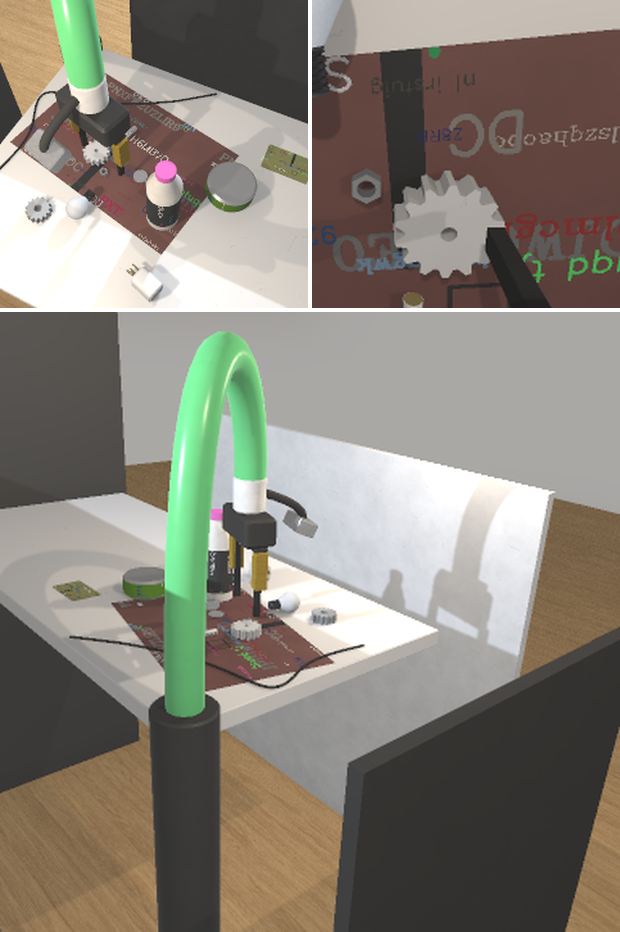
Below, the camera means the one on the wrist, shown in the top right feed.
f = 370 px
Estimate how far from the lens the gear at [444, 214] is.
6.5 inches
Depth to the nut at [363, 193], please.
6.5 inches
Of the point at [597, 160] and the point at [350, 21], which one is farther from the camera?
the point at [597, 160]
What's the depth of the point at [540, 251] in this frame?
7.9 inches
